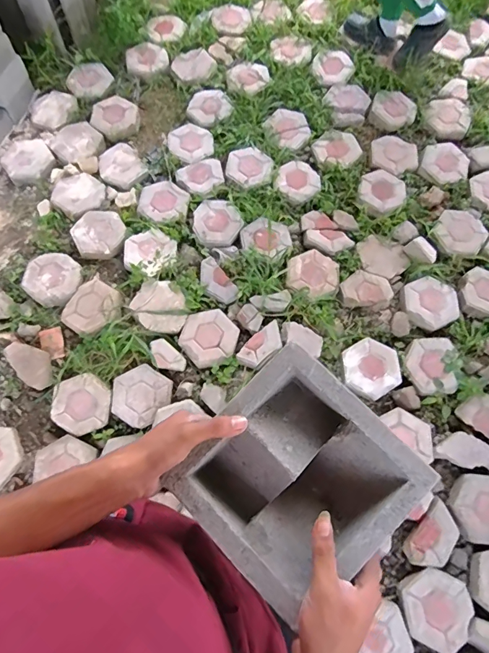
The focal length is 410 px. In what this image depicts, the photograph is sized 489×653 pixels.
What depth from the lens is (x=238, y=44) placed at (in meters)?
2.051

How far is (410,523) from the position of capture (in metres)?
1.326

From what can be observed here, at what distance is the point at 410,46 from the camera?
1868mm

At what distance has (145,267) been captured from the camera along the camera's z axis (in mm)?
1529

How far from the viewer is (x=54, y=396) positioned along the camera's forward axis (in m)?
1.432

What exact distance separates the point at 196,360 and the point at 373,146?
1.226 metres

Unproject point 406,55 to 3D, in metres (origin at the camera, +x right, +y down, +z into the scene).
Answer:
(0.739, -1.231, 1.882)

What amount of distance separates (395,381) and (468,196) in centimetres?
88.5

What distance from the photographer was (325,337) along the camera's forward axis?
1.516 meters

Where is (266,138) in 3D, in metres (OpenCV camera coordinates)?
(0.098, -0.835, 1.840)

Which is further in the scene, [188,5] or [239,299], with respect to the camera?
[188,5]

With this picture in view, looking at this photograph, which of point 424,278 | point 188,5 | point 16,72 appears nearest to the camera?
point 424,278

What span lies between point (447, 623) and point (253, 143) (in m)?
1.871

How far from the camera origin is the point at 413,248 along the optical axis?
1659 mm

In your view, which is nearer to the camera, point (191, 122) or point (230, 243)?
point (230, 243)

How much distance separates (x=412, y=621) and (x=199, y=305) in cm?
120.5

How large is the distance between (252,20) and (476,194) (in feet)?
4.636

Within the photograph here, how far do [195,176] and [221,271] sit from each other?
1.522 ft

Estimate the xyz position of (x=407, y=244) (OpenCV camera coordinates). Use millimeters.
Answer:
(656, -330, 1666)

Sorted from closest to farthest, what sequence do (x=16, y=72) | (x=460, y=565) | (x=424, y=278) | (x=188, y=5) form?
(x=460, y=565), (x=424, y=278), (x=16, y=72), (x=188, y=5)

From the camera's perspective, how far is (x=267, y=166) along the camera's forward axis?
5.877ft

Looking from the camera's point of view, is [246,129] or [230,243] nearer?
[230,243]

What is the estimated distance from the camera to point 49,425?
1468mm
